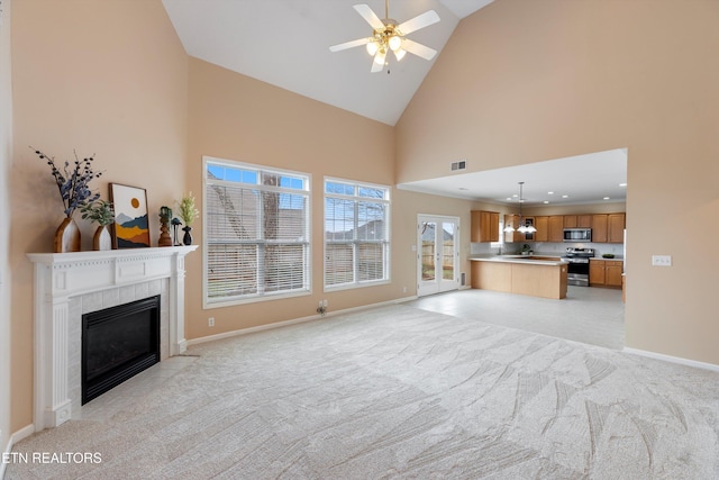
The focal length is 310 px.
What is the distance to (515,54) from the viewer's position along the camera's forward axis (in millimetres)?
4883

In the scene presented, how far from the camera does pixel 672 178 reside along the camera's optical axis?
3.62 meters

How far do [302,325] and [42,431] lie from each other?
3.12m

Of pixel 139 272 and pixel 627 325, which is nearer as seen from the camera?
pixel 139 272

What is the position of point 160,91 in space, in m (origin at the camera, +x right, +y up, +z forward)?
(-2.31, 1.72, 3.64)

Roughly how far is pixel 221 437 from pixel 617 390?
3.50 m

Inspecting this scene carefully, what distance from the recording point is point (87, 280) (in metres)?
2.70

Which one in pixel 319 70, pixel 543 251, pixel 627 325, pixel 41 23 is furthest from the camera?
pixel 543 251

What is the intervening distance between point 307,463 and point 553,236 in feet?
35.8

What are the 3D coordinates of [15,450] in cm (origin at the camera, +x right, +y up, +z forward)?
(-235, -144, 215)

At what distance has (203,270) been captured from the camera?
4.34 meters

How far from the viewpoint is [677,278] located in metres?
3.62

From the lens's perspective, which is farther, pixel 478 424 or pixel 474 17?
pixel 474 17

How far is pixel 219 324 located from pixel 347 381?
2.30 metres

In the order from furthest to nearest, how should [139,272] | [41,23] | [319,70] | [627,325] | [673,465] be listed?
[319,70], [627,325], [139,272], [41,23], [673,465]

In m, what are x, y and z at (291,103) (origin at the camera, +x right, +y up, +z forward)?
(-1.11, 2.23, 5.15)

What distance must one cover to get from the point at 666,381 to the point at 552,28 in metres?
4.66

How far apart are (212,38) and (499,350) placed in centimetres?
548

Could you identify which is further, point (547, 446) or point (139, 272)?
point (139, 272)

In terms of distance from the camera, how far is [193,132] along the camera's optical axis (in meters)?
4.24

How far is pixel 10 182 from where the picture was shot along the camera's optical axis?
2229 mm

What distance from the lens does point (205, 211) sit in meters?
4.34

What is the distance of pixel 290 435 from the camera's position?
2.29m
